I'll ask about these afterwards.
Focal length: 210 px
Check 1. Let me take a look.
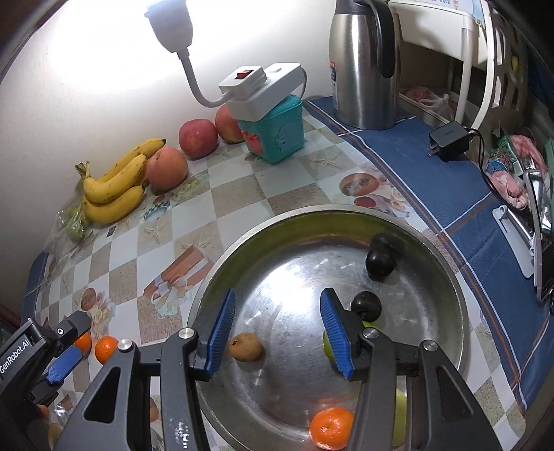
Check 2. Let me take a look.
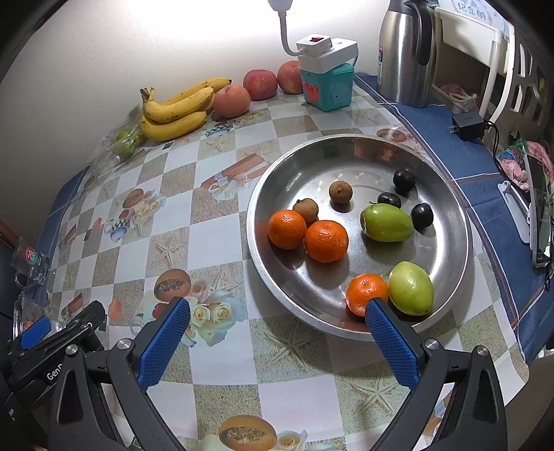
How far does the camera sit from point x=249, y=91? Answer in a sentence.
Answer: From the viewpoint of this photo, point x=249, y=91 is 36.3 cm away.
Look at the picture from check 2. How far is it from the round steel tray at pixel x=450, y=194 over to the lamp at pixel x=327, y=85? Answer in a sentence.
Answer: In the real scene, the round steel tray at pixel x=450, y=194 and the lamp at pixel x=327, y=85 are separated by 24.9 cm, point to point.
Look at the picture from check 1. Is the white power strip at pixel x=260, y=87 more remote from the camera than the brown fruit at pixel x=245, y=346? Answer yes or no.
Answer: yes
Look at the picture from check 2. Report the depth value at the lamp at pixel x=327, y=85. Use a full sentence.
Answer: The distance between the camera and the lamp at pixel x=327, y=85 comes out to 27.3 cm.
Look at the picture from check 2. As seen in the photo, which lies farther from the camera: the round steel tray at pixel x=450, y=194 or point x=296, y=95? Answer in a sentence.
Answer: Comparing point x=296, y=95 and the round steel tray at pixel x=450, y=194, the more distant object is point x=296, y=95.
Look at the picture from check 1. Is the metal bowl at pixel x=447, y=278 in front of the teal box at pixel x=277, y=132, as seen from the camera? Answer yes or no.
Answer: yes
